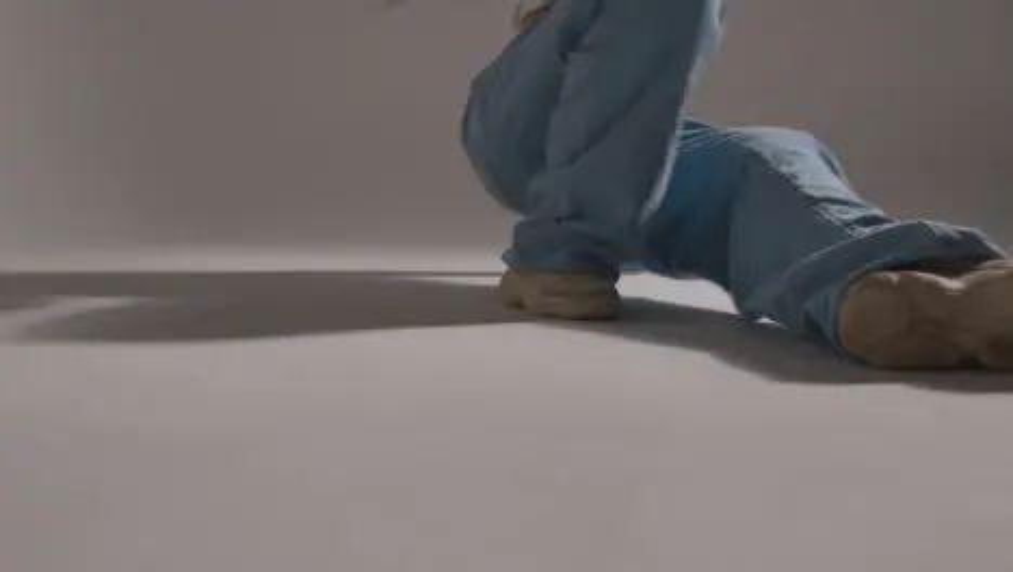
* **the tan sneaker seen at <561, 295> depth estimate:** 3.46 metres.
